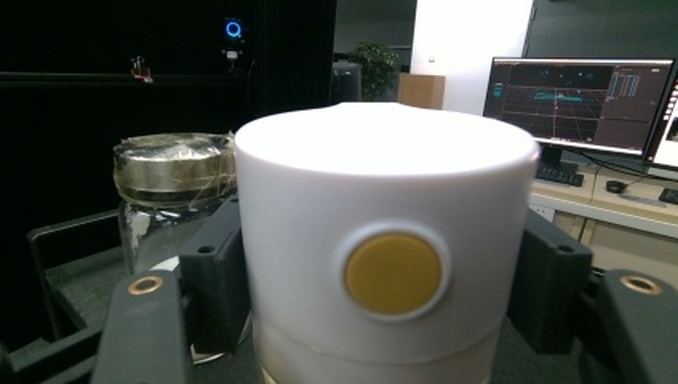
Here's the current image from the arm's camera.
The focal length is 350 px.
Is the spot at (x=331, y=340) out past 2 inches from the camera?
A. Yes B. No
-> A. Yes
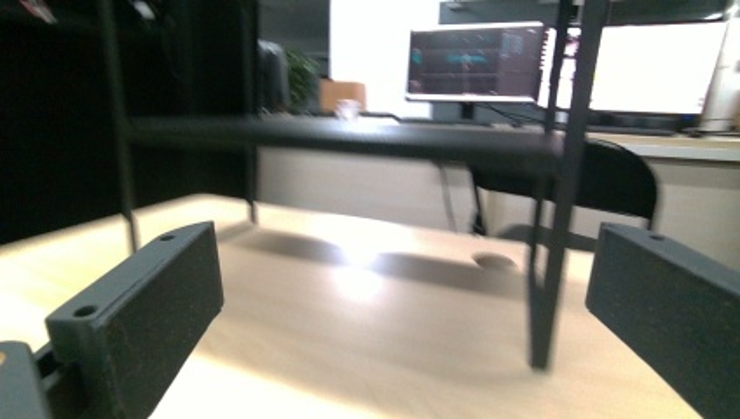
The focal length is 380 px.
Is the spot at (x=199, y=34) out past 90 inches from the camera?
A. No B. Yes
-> A. No
